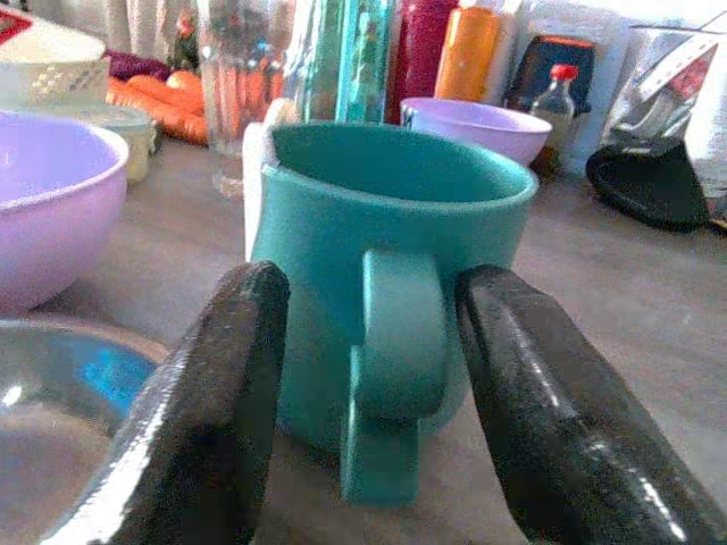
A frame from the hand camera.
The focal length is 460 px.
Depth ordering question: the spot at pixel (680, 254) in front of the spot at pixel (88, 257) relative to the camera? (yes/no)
No.
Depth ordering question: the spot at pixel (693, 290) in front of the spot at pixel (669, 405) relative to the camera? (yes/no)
No.
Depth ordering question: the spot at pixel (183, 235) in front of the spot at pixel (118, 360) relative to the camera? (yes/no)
No.
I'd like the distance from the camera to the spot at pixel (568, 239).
~35.0 centimeters.
